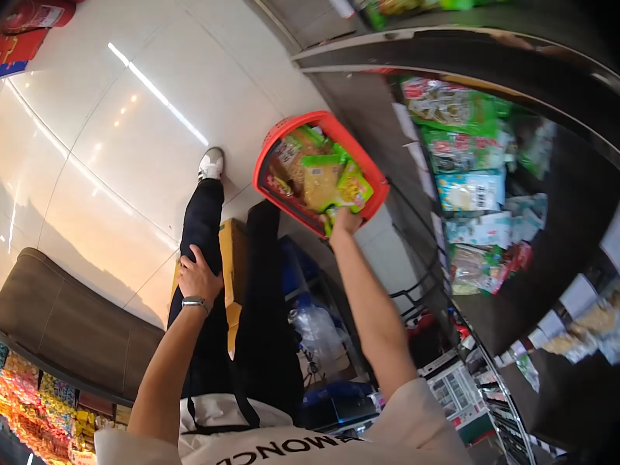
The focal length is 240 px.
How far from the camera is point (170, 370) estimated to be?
262 millimetres

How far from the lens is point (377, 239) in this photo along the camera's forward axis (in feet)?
4.918

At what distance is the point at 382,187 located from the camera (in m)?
0.832

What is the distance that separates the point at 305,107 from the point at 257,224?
0.540 metres

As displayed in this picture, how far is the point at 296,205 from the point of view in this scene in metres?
0.839

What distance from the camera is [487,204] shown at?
1.703 ft

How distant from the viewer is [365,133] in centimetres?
82.5

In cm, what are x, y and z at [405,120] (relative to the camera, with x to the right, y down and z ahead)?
(20.7, -23.7, 43.7)

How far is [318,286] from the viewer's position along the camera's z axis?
55.65 inches

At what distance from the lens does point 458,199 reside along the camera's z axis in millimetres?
548

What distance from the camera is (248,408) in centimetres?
34.1

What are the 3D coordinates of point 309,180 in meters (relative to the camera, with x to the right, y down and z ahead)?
(-0.001, -0.179, 0.815)

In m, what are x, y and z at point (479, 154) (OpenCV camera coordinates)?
(0.384, -0.175, 0.414)

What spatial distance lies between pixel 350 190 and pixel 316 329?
57.1 cm

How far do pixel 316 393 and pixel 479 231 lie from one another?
2.492 feet

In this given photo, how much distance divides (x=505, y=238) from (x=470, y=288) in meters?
0.390

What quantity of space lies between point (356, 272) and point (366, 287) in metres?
0.044
